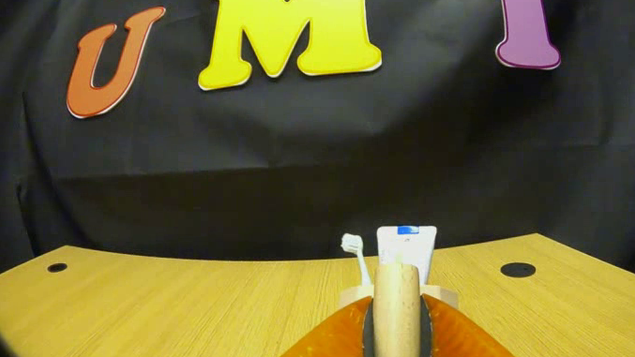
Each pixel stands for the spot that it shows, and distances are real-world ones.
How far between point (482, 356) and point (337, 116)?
0.382m

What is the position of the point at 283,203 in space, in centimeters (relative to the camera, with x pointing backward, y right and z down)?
(-45.8, -5.3, 4.3)

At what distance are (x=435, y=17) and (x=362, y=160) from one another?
0.268m

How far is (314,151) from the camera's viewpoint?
0.434m

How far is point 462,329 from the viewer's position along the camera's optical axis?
0.325 ft

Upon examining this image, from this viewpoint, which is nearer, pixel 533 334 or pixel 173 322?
pixel 533 334

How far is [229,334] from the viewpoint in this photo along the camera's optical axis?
0.274 meters

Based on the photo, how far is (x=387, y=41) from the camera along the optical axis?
38.3cm

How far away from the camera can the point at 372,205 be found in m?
0.432

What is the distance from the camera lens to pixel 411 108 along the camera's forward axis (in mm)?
391

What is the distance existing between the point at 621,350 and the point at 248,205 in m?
0.521

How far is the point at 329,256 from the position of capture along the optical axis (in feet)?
1.510

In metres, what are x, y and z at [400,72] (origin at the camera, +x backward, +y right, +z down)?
(-0.381, 0.107, -0.168)

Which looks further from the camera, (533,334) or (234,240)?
(234,240)

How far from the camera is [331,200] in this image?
0.445 metres

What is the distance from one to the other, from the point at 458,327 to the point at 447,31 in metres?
0.418

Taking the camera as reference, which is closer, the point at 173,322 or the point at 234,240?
the point at 173,322

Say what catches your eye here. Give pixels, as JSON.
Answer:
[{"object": "cup", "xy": [445, 296]}, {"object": "toothpaste", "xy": [405, 246]}, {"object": "toothbrush", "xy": [353, 244]}]
